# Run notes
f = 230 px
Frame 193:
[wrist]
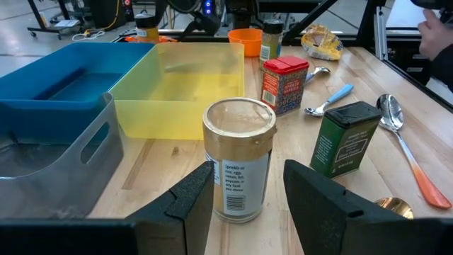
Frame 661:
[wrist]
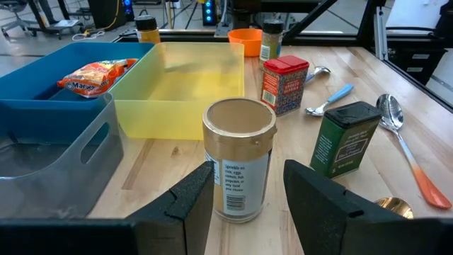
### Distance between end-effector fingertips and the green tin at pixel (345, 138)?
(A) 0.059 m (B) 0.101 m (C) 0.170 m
(C) 0.170 m

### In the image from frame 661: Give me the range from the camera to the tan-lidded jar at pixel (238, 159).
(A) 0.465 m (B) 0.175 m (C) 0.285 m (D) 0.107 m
(B) 0.175 m

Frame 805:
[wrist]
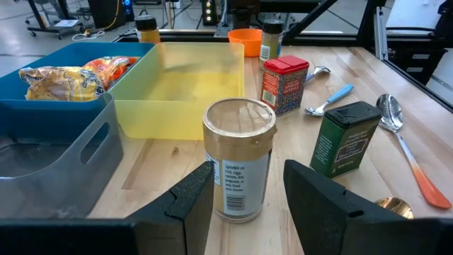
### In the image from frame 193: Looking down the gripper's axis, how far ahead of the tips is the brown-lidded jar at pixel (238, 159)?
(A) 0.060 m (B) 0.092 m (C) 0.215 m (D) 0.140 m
(A) 0.060 m

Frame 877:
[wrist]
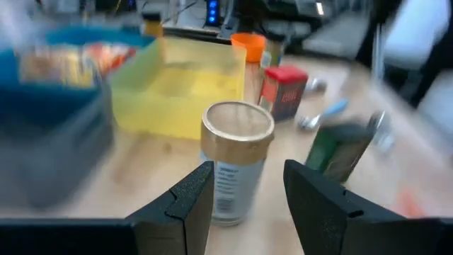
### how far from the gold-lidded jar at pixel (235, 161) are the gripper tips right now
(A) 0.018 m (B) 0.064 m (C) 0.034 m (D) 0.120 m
(B) 0.064 m

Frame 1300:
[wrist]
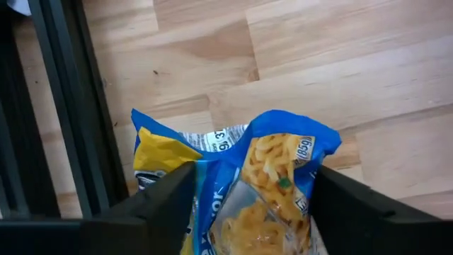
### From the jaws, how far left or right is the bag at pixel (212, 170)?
Left 0.016 m.

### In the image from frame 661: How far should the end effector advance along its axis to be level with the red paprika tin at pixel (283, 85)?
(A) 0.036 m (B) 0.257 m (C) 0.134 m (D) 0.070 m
(B) 0.257 m

